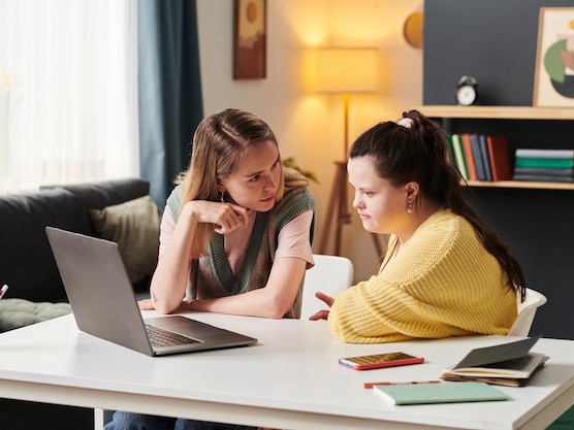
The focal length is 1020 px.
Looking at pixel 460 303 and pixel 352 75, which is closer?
pixel 460 303

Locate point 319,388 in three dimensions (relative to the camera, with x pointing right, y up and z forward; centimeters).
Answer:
(5, -28, 167)

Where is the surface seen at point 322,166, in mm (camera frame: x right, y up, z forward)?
(245, 334, 7051)

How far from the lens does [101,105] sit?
480cm

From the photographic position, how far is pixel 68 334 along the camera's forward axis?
7.00 feet

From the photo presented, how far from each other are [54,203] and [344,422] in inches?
106

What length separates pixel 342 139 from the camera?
7.05 meters

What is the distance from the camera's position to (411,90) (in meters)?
6.80

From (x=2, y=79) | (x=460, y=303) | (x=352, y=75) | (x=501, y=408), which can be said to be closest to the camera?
(x=501, y=408)

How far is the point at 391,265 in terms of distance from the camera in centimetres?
206

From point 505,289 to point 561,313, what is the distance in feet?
8.96

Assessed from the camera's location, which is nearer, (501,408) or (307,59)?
(501,408)

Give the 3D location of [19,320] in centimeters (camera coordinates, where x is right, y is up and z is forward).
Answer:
(-83, -33, 316)

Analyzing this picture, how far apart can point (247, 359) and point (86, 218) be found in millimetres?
2562

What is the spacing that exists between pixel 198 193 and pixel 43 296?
1578mm

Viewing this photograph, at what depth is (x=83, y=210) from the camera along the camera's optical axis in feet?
14.1

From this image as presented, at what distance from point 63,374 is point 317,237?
510 centimetres

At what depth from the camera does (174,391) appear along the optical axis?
1.68 meters

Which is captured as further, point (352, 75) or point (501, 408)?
point (352, 75)

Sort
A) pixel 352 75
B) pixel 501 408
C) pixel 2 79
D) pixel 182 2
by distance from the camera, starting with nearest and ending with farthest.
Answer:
pixel 501 408, pixel 2 79, pixel 182 2, pixel 352 75

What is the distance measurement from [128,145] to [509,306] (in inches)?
123

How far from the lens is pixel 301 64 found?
265 inches

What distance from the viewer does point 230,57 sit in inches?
231
